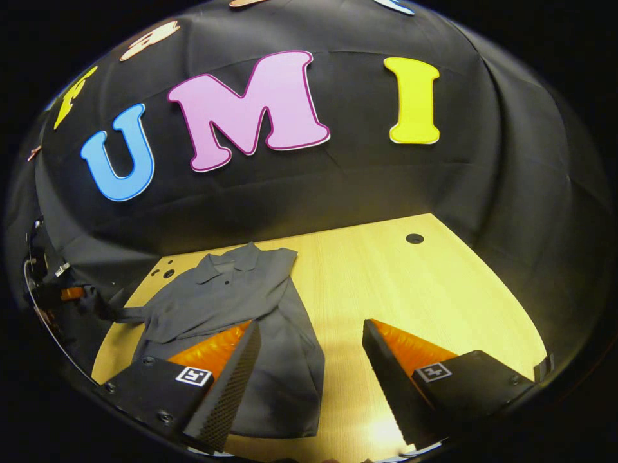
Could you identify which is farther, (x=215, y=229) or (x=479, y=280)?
(x=215, y=229)

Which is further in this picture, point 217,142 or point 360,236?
point 360,236

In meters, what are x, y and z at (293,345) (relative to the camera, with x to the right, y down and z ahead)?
(-0.026, 0.224, 0.308)

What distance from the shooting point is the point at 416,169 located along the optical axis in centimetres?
51.2

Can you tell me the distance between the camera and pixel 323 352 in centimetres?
29.7

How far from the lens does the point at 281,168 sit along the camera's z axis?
1.621 feet

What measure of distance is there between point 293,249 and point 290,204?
0.155m

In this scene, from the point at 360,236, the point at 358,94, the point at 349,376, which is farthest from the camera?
the point at 360,236

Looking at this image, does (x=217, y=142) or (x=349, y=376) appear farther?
(x=217, y=142)

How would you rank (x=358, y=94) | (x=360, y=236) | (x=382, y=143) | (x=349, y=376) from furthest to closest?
(x=360, y=236) → (x=382, y=143) → (x=358, y=94) → (x=349, y=376)

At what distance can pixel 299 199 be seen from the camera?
0.572 metres

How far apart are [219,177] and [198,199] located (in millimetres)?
107

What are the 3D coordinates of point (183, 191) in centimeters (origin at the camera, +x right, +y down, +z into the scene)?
(-35.8, -13.1, 50.6)

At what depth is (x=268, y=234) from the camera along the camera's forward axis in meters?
0.666

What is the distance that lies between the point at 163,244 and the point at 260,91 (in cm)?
69.4

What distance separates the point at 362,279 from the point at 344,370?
24.1 cm

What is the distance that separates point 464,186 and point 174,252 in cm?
111.5

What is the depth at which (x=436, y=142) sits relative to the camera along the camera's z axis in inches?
17.60

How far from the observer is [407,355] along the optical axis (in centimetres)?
8.2

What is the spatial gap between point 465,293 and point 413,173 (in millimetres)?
391

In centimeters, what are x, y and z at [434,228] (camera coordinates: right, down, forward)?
(39.2, -1.3, 56.1)

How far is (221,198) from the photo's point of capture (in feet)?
1.777

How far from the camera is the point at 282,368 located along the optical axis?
26.9 cm
